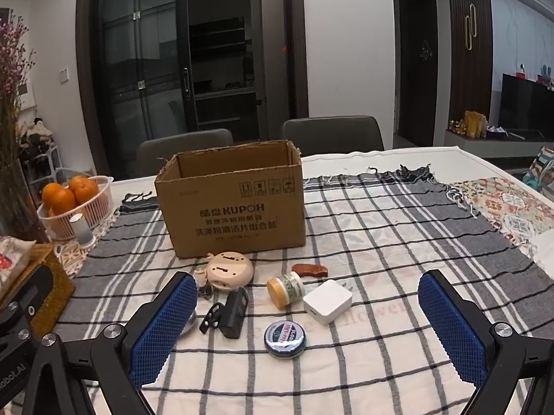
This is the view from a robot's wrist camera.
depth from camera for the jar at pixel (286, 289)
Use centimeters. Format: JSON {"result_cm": 33.0}
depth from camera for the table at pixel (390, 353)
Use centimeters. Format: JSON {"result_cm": 26.7}
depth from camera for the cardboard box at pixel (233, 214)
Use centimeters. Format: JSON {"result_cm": 40.4}
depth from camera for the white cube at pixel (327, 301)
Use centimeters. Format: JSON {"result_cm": 32.4}
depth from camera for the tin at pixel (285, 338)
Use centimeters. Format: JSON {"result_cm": 27.9}
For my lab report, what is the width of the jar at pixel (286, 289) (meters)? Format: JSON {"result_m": 0.048}
